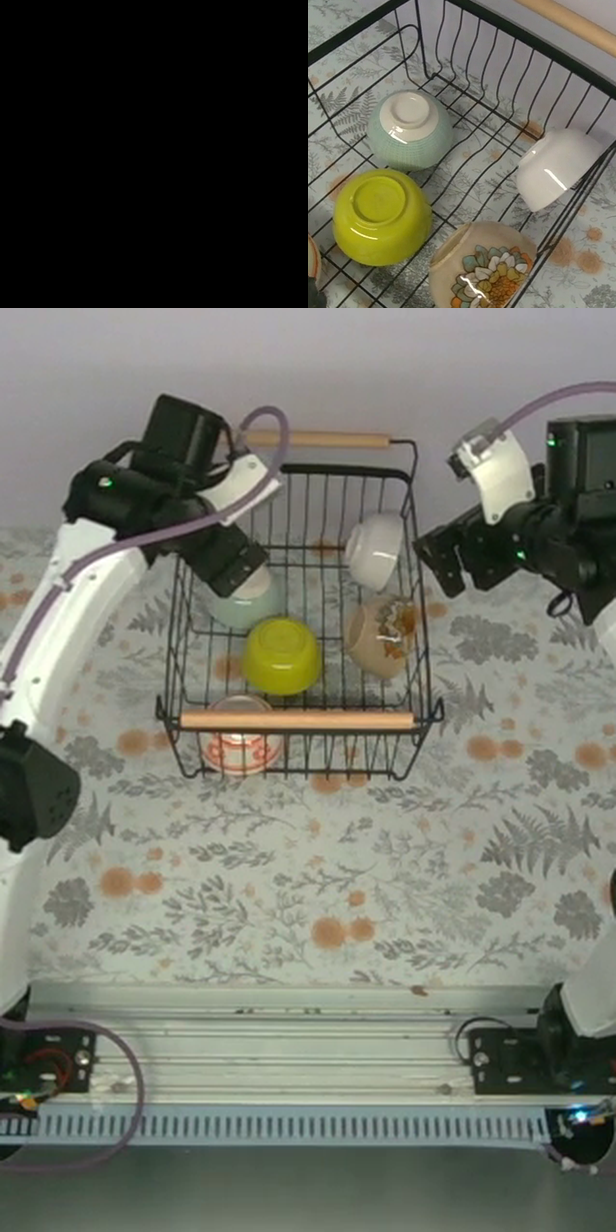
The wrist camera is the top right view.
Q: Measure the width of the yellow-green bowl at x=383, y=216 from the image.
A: Approx. 0.102 m
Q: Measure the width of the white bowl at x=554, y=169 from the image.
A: Approx. 0.060 m
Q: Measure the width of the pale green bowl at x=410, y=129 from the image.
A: Approx. 0.102 m
